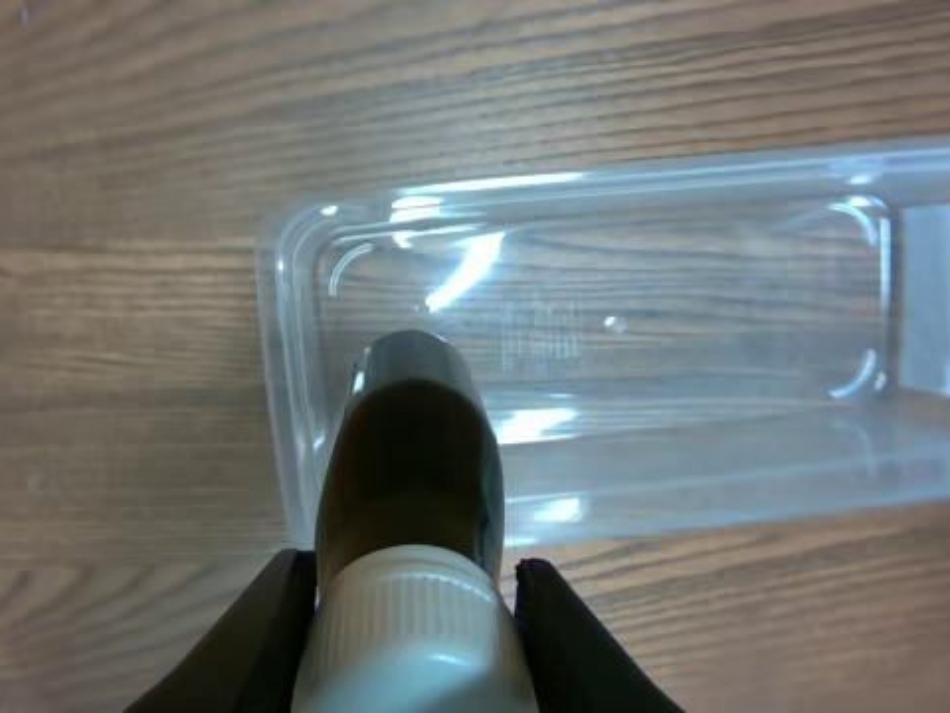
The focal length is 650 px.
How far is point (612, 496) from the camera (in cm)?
33.9
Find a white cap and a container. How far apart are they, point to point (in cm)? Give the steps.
White cap: pixel (414, 650), depth ≈ 7.0 cm
Container: pixel (731, 319), depth ≈ 33.1 cm
Gap across the image ≈ 17.3 cm
Depth gap = 33.1 − 7.0 = 26.1 cm
Distance = √(gap across the image² + depth gap²) = √(17.3² + 26.1²) = 31.3 cm
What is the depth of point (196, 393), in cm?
31.6
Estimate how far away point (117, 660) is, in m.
0.33
